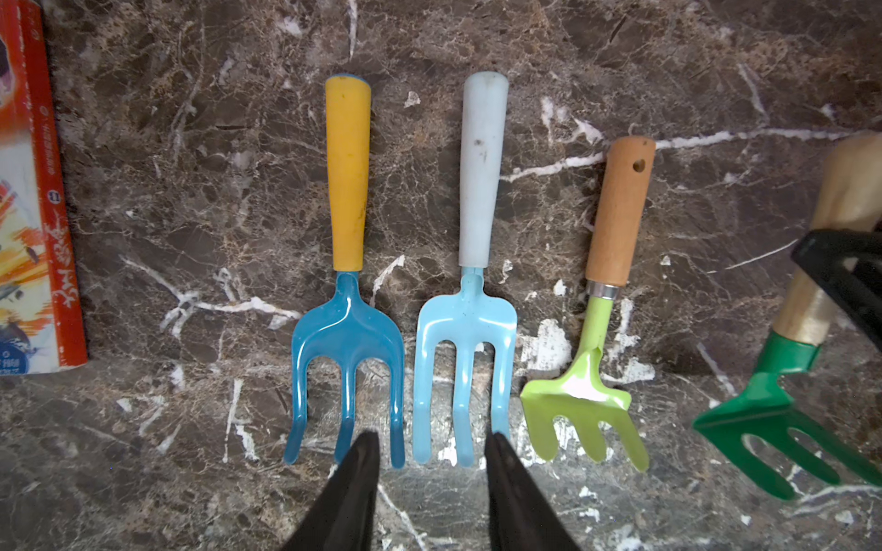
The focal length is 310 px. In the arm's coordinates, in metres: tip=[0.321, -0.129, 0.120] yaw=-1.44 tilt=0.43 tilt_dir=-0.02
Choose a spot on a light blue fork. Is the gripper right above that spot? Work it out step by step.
Light blue fork: pixel (466, 318)
Where the gripper would land: (420, 353)
Gap right in the image ≈ 0.028 m
Gap up in the image ≈ 0.021 m
Image right, in the arm's axes = (cos(yaw), sin(yaw)) = (cos(-1.44), sin(-1.44)) = (0.130, -0.991)
Image up, in the arm's axes = (-sin(yaw), cos(yaw)) = (0.991, 0.130)
Move = gap right · image right + gap up · image up = 0.028 · (0.130, -0.991) + 0.021 · (0.991, 0.130) = (0.024, -0.025) m
New position = tip + move = (0.321, -0.129) + (0.024, -0.025) = (0.345, -0.154) m
Distance to move = √(0.024² + (-0.025)²) = 0.035 m
Lined up (within 0.02 m)? 0.035 ≥ 0.02, so no
